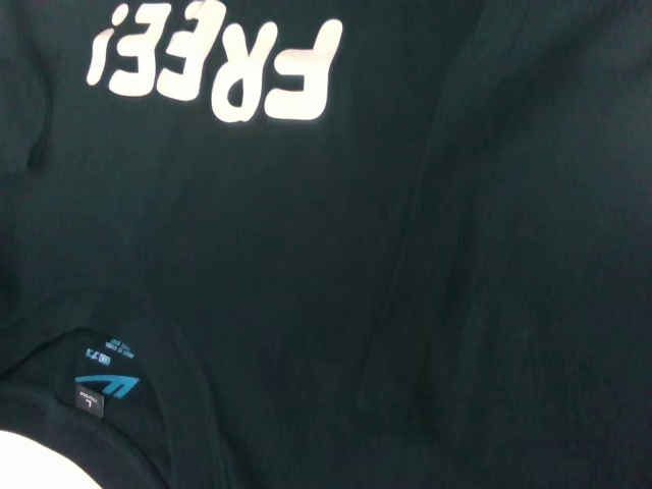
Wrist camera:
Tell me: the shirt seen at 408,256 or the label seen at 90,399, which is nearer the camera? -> The shirt.
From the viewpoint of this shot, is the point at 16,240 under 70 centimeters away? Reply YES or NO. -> YES.
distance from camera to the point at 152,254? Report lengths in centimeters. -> Roughly 30.8 centimeters.
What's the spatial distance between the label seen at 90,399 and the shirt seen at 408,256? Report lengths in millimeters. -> Roughly 180 millimeters.
